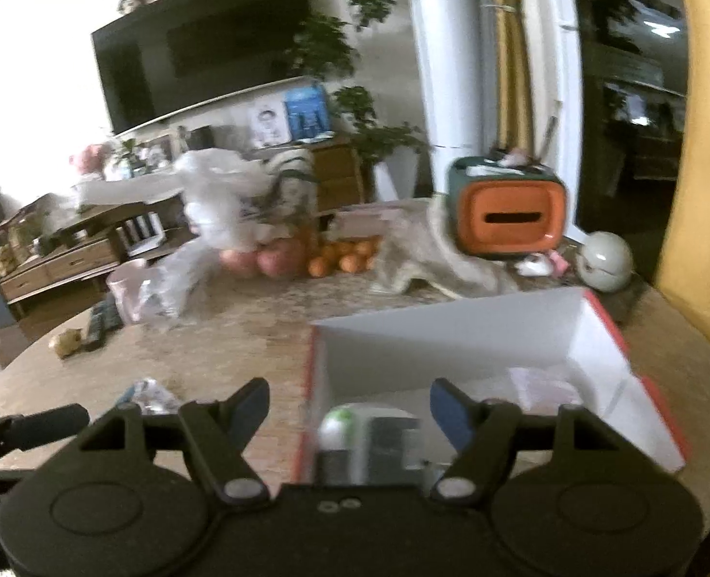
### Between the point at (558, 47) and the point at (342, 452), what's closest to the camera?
point at (342, 452)

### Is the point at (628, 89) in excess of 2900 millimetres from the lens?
No.

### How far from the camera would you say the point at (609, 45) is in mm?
1188

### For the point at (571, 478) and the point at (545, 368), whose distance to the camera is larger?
point at (545, 368)

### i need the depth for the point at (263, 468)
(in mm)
319

